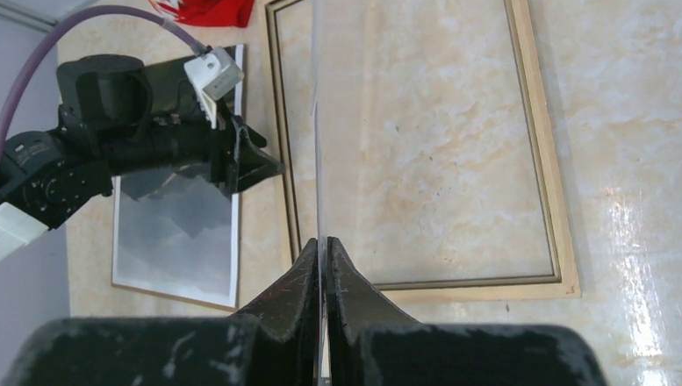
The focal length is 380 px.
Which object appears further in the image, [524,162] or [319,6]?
[319,6]

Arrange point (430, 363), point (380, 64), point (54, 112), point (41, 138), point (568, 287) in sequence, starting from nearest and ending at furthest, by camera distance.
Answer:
point (430, 363), point (41, 138), point (568, 287), point (380, 64), point (54, 112)

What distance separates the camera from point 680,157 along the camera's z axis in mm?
346

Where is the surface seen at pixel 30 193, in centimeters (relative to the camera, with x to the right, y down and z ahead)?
(-26.3, 0.0, 31.4)

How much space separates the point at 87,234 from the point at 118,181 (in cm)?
14.4

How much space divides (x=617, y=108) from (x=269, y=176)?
38.9 cm

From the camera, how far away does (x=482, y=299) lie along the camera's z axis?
412mm

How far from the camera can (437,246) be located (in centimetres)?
44.0

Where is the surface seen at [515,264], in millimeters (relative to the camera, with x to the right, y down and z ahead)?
(185, 75, 403)

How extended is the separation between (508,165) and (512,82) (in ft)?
0.294

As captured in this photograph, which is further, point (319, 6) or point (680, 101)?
point (319, 6)

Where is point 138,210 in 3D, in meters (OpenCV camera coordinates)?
(-0.363, 0.032, 0.671)

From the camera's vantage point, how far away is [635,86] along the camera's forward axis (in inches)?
14.25

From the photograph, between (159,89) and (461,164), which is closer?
(461,164)

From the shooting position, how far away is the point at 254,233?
0.556 meters

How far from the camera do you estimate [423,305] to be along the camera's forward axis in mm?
442

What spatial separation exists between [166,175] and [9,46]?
0.510 m

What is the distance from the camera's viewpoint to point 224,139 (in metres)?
0.421

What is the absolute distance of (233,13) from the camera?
0.562m

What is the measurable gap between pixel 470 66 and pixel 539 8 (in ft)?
0.286

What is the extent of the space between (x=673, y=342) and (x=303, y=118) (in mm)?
461

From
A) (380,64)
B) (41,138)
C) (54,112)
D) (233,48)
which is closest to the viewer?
(41,138)

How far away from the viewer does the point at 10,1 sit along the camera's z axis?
2.487 feet
